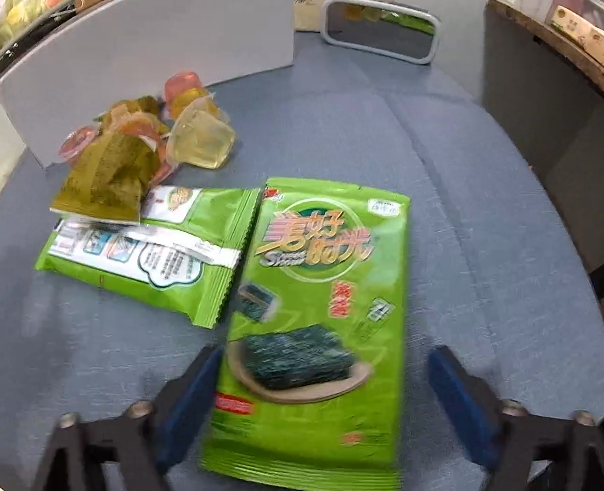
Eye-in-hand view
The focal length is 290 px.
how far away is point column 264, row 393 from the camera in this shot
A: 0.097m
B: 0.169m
A
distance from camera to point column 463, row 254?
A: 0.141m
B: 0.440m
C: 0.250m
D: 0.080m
A
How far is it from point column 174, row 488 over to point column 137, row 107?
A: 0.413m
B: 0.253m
B
